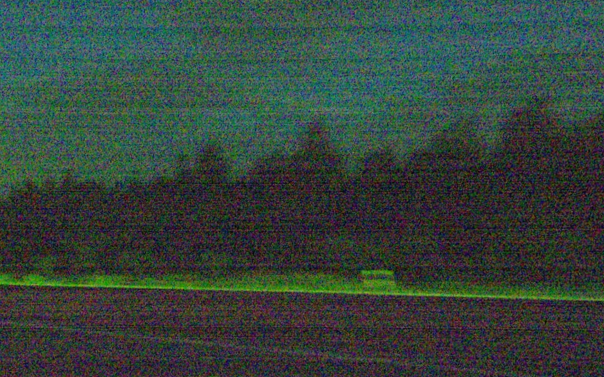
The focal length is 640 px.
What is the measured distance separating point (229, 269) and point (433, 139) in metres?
29.4

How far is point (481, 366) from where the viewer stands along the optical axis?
8740mm

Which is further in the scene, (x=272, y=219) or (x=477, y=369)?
(x=272, y=219)

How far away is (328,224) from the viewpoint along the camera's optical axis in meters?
63.8

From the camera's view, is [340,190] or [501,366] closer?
[501,366]

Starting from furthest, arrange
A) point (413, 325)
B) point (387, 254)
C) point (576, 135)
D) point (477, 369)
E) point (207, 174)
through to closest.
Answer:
point (207, 174) > point (576, 135) > point (387, 254) > point (413, 325) > point (477, 369)

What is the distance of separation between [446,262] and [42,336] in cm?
3937

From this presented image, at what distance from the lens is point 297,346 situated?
1063 centimetres

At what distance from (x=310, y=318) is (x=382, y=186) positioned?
48135mm

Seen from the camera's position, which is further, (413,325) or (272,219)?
(272,219)

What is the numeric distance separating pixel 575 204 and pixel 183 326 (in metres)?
51.1

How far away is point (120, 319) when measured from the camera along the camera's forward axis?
14091 mm

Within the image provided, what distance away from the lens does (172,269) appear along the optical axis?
172ft

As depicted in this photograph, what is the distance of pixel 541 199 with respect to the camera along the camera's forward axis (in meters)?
53.9

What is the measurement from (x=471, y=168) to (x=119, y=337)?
156 ft

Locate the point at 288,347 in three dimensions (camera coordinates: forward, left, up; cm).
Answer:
(1054, 23, -256)

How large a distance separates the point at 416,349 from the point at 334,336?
1.49 meters

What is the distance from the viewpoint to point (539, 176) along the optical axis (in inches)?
2059

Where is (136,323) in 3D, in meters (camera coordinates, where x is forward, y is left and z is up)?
(13.68, 3.65, -2.90)

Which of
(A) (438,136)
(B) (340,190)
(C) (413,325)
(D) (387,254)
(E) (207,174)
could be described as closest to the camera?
(C) (413,325)

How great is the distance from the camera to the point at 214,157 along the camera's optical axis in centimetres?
7216

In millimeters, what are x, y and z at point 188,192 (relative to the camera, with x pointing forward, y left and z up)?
(73028, 13056, -399)

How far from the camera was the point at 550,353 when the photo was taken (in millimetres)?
9026
